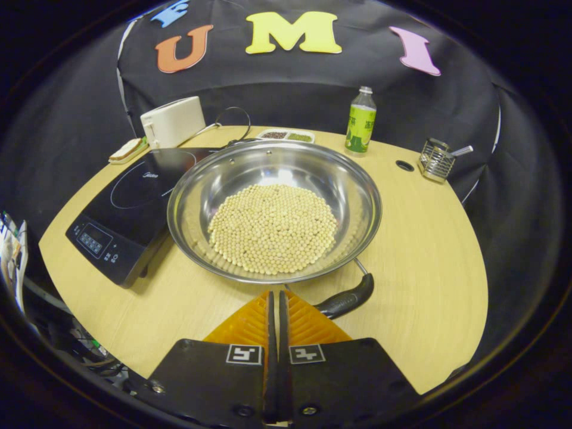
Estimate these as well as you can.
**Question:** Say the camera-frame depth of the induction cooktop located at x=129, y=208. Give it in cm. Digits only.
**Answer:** 24.6

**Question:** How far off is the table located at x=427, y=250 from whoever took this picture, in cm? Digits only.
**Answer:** 25.1

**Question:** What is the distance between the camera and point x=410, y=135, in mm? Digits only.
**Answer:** 606

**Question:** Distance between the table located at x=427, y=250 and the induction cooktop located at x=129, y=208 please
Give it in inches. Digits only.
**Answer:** 19.9

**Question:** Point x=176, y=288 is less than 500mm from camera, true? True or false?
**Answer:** true

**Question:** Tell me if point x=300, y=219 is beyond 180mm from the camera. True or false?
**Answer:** true

